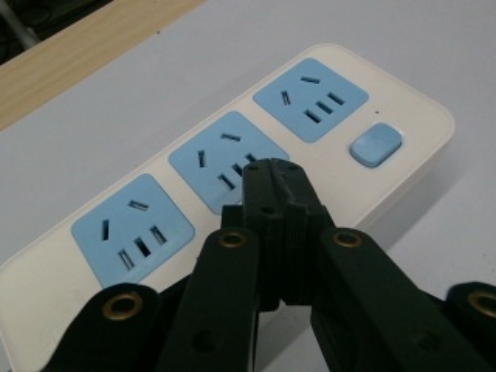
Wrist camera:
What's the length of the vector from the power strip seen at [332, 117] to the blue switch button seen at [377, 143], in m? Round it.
About 0.02 metres
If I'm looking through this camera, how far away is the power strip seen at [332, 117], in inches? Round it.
About 5 inches
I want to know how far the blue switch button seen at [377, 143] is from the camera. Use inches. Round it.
About 5 inches
